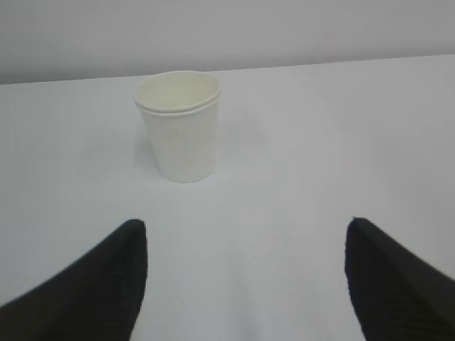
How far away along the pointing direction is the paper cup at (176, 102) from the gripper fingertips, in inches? 9.4 inches
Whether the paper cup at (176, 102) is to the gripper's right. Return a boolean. false
